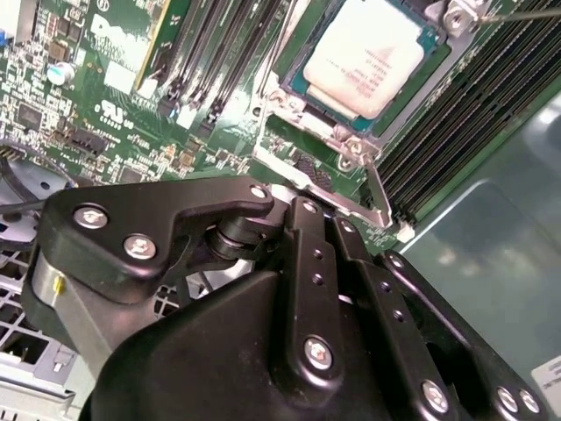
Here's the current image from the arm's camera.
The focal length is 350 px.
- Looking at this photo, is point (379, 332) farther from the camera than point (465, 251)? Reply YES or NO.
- NO
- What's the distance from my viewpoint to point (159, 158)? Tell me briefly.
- In this image, the depth of point (159, 158) is roughly 0.195 m.
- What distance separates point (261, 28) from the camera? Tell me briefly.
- Point (261, 28) appears at a camera distance of 0.154 m.
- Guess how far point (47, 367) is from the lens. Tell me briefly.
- Point (47, 367) has a depth from the camera of 0.188 m.
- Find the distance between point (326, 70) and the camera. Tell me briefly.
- The z-distance from the camera to point (326, 70) is 0.158 m.
